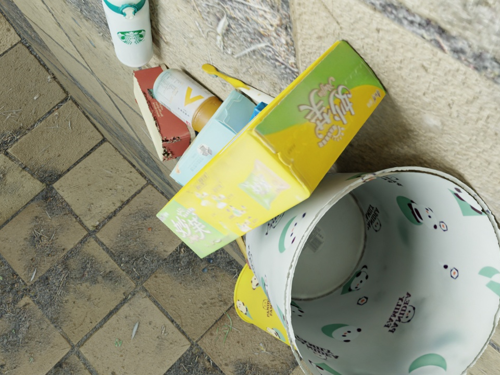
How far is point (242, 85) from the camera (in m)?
0.669
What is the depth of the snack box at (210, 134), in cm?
73.5
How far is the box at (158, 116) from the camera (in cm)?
90.4
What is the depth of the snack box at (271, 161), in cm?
46.5
